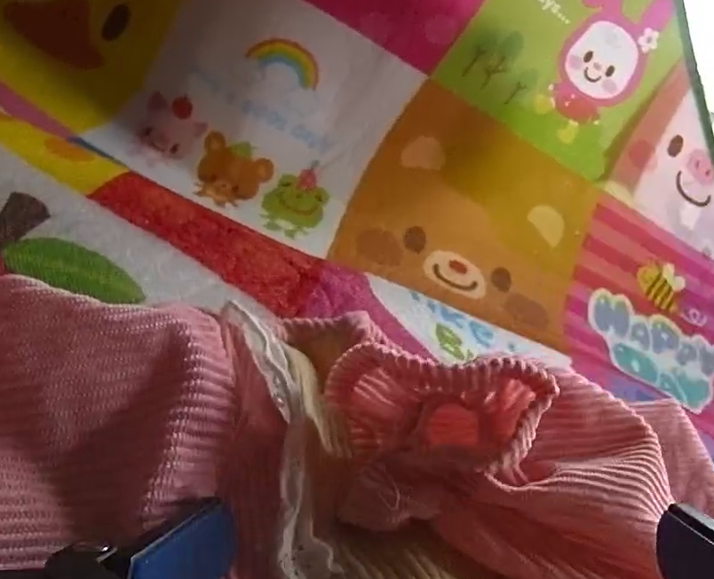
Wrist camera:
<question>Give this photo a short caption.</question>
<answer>Pink ribbed cloth on a cartoon mat</answer>
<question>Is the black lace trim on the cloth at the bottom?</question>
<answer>There is lace trim on the cloth at the bottom, but it is white, not black.</answer>
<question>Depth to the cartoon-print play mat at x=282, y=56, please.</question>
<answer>0.450 metres</answer>
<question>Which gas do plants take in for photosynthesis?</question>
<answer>Carbon dioxide</answer>
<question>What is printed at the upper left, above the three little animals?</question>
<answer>A rainbow</answer>
